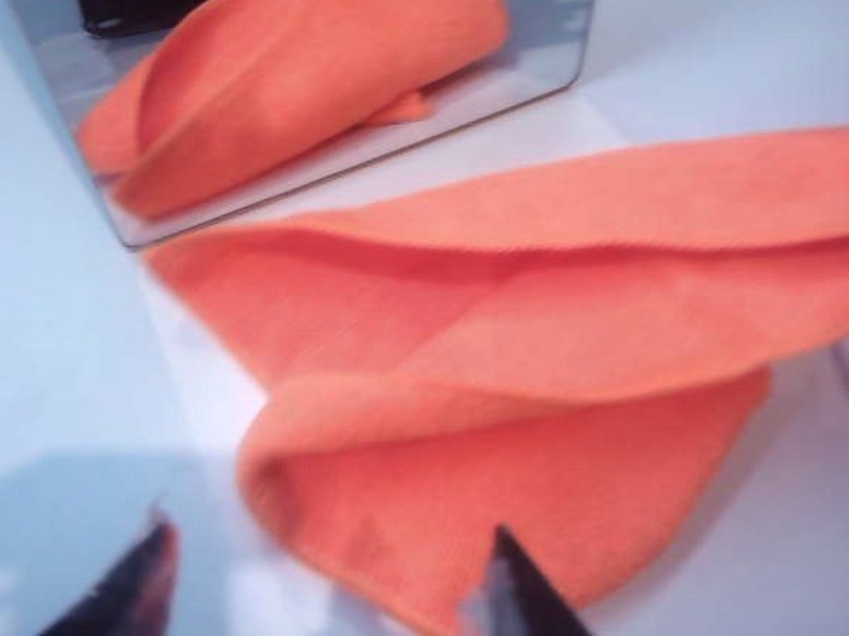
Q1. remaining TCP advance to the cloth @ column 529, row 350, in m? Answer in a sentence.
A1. In the gripper's forward direction, the gap from the tips to the cloth @ column 529, row 350 measures 0.090 m.

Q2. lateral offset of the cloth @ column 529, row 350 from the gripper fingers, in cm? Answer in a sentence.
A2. Lining my fingers up with the cloth @ column 529, row 350 takes a sideways move of 4.7 cm right.

